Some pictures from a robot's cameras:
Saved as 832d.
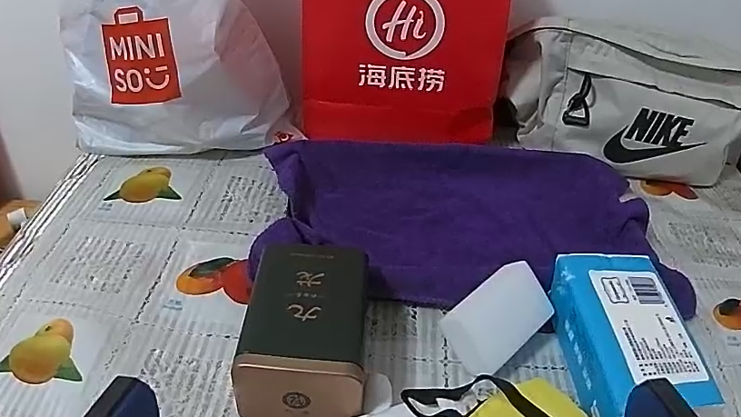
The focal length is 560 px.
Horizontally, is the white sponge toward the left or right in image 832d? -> right
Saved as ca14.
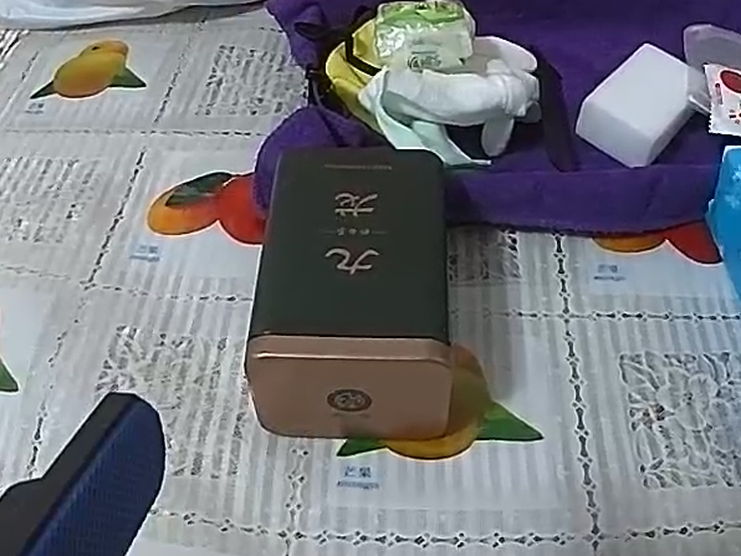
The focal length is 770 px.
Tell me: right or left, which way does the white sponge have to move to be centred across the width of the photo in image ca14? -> left
